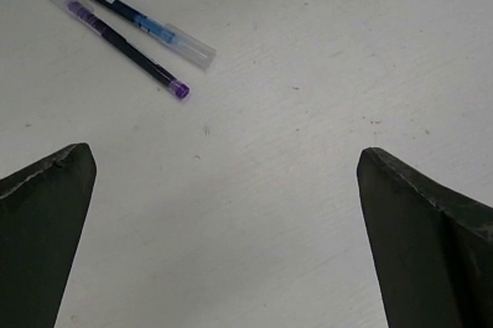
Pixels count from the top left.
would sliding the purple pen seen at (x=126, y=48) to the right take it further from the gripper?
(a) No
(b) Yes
a
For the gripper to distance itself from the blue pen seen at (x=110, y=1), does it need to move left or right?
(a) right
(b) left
a
